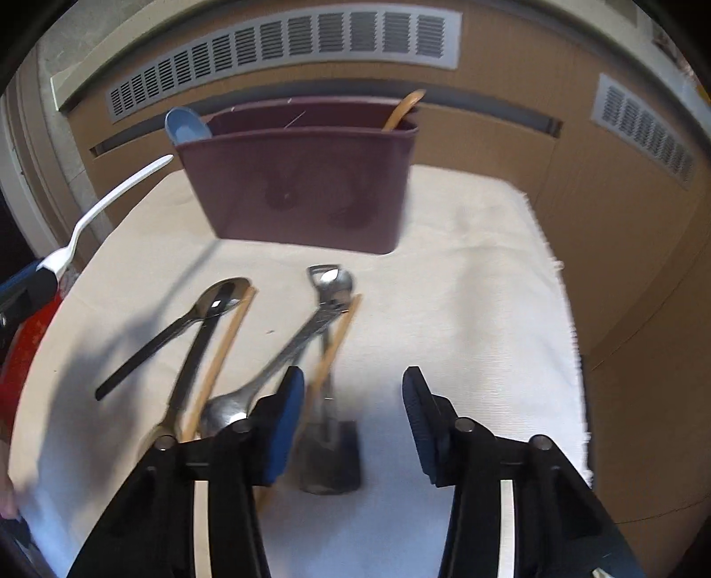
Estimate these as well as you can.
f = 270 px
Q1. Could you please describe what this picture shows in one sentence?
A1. A robot gripper's dark fingers reach over a cloth-covered surface where several spoons and other utensils lie in front of a dark purple container, with cardboard-like brown panels and vents behind.

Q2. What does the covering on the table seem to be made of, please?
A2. It seems to be made of fabric.

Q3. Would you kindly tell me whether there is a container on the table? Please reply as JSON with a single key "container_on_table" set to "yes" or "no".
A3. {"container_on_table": "yes"}

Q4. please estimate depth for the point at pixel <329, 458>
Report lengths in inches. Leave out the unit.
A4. 4.6

